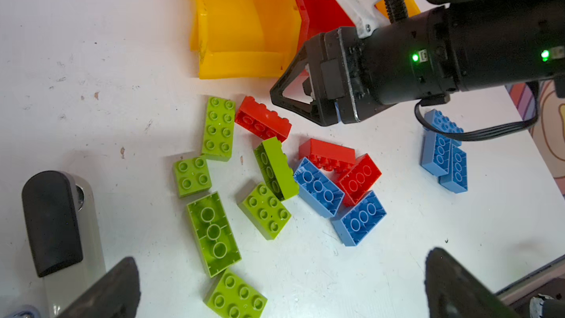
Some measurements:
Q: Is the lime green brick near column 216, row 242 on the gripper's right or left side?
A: The answer is left.
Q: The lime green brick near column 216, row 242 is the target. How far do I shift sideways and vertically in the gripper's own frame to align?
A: The gripper should go 4.7 centimetres left and 12.1 centimetres down.
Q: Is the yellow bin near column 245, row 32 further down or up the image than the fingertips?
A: The yellow bin near column 245, row 32 is further up in the image.
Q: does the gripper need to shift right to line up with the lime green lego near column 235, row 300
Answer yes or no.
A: no
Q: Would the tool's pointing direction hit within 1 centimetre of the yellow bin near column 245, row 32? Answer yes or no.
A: no
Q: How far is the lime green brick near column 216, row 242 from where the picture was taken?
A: Around 25.3 centimetres.
